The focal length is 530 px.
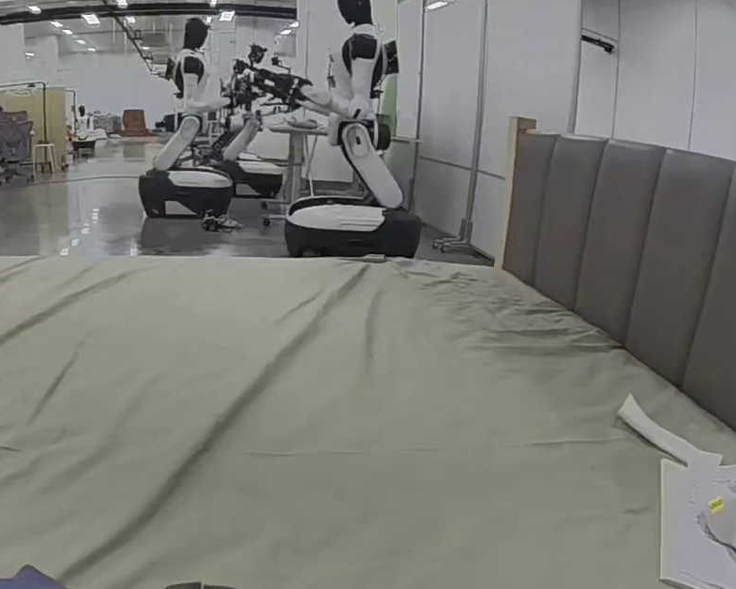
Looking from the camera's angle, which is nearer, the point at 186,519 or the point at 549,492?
the point at 186,519

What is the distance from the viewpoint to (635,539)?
0.440 metres

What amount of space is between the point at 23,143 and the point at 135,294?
21.926 ft

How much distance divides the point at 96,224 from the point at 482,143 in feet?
9.711

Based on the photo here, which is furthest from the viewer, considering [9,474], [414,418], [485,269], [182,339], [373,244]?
[373,244]

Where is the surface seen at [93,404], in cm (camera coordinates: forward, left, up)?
(50.1, 28.7, -11.5)

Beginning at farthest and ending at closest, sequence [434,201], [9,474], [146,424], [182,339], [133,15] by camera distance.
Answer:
[133,15]
[434,201]
[182,339]
[146,424]
[9,474]

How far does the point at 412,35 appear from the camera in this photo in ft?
14.822

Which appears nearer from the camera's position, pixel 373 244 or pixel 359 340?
pixel 359 340

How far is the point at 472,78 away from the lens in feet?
12.032

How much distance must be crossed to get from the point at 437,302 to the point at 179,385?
574mm

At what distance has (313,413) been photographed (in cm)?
56.6

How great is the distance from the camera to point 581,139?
1056 mm

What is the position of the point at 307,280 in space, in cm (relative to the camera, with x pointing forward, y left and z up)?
(105.5, 11.9, 2.7)

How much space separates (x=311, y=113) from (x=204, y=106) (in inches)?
32.77

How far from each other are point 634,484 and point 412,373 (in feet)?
1.017

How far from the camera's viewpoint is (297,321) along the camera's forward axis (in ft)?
2.707

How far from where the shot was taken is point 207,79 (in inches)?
148.58

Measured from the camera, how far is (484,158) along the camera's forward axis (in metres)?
3.596

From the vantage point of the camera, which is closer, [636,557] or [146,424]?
[636,557]

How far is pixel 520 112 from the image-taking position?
314.3 cm

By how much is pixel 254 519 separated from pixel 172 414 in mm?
177

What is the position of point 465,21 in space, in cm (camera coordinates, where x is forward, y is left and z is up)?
(365.2, -81.8, 196.8)
